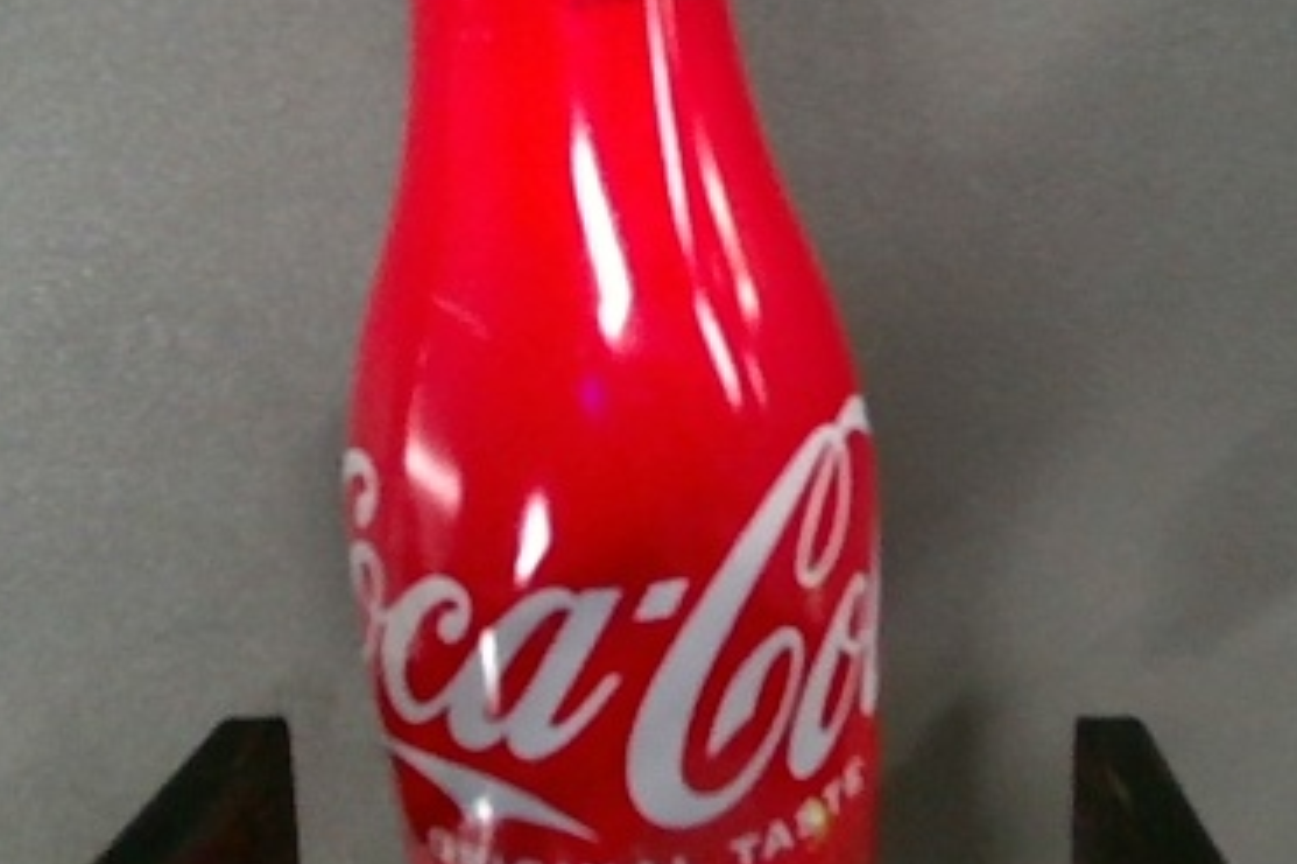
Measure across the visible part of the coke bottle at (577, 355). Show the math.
Real size ≈ 4.3 cm
Opposite edges: (359, 359), (849, 352)
Size in the image = √((849 - 359)² + (359 - 352)²) = 490 px
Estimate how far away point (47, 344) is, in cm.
15.0
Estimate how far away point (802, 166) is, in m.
0.153
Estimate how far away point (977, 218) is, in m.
0.157
